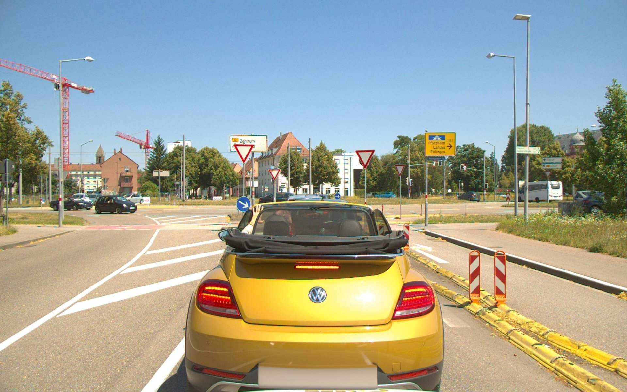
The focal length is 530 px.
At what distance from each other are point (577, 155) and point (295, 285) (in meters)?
25.4

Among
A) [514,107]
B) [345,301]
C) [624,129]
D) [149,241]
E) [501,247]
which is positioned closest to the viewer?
[345,301]

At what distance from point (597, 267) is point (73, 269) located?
1080 cm

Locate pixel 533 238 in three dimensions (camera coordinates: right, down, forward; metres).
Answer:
(6.85, 1.39, 16.80)

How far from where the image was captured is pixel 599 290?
8759 millimetres

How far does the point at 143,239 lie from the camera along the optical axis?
1888cm

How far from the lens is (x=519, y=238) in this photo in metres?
16.9

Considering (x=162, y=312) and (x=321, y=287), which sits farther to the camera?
(x=162, y=312)

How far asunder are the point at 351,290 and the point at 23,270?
421 inches

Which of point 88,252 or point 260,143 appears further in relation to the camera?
point 260,143

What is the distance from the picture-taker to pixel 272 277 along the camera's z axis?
3395 mm

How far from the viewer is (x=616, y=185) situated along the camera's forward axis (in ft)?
77.2

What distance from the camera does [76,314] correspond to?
6838 millimetres

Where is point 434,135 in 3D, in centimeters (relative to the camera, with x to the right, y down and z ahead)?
(566, -267, 2578)

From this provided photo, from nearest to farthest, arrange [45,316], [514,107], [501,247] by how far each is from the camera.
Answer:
1. [45,316]
2. [501,247]
3. [514,107]

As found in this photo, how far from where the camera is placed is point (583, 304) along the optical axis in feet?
24.9

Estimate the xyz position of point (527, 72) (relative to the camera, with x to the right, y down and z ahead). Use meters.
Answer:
(8.29, -4.57, 20.94)

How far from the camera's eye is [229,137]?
25332 mm

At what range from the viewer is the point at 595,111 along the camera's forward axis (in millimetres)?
24293

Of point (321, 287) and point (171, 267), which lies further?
point (171, 267)

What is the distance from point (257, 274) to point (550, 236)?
14.6 meters

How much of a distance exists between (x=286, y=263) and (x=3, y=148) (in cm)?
3787

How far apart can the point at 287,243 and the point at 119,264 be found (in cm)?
944
